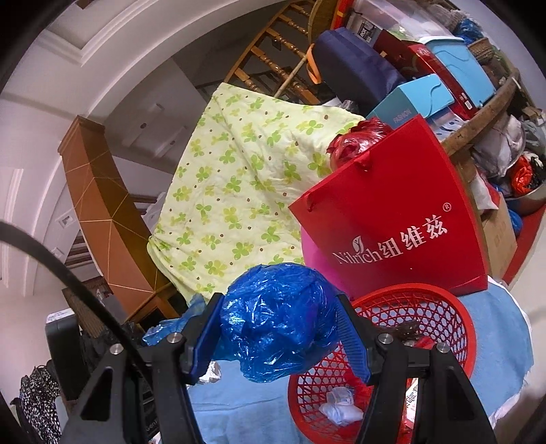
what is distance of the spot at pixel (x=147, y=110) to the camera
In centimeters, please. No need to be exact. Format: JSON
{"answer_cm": 194}
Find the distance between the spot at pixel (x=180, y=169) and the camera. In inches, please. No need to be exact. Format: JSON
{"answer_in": 49}
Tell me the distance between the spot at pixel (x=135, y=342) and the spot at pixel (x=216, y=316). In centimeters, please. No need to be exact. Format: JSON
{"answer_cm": 125}
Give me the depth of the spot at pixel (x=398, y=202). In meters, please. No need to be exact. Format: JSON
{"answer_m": 0.26}
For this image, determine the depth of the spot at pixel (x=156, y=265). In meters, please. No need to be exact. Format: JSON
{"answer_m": 1.25}
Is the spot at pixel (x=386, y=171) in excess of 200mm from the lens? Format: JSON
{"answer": true}
